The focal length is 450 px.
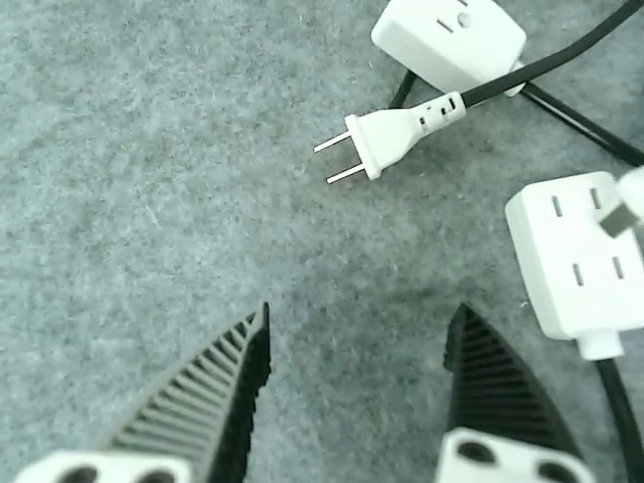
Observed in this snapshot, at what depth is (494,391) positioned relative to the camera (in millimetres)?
89

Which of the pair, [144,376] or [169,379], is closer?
[169,379]

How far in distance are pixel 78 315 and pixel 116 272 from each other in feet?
0.065

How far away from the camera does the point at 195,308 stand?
6.40 inches

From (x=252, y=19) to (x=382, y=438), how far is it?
0.171 m

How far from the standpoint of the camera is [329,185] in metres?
0.171

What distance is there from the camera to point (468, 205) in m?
0.164

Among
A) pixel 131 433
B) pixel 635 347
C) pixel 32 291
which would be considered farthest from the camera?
pixel 32 291

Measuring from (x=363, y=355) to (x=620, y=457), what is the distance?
0.276 ft

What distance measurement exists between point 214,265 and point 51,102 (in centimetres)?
10.2

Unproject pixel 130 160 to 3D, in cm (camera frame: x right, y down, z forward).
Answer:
(-7.5, -3.2, 18.0)

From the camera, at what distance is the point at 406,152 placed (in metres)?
0.158

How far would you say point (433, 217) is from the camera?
16.4cm

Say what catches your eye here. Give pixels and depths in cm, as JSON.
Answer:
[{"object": "loose plug", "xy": [387, 141], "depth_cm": 15.7}, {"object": "carpet", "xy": [152, 151], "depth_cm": 18.0}]

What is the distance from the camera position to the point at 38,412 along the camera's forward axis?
0.158 metres

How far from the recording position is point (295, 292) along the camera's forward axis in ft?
0.529

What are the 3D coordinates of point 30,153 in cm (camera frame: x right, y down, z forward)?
(-11.7, -3.6, 18.5)

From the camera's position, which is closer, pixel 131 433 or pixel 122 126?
pixel 131 433
